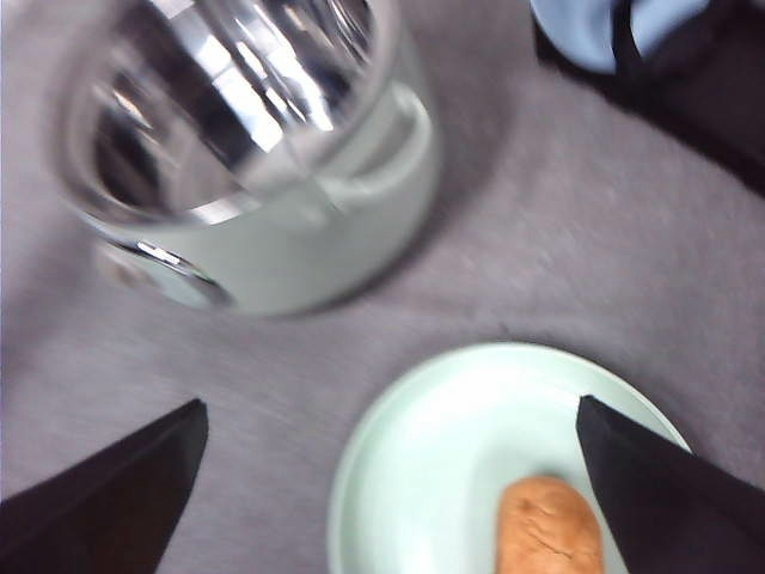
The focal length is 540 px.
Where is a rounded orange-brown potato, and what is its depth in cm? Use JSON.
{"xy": [548, 535], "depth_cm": 24.9}
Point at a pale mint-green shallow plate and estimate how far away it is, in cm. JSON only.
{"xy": [482, 417], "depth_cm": 32.4}
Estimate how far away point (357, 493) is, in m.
0.32
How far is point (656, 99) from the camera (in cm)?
37.3
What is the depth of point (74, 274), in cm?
48.6
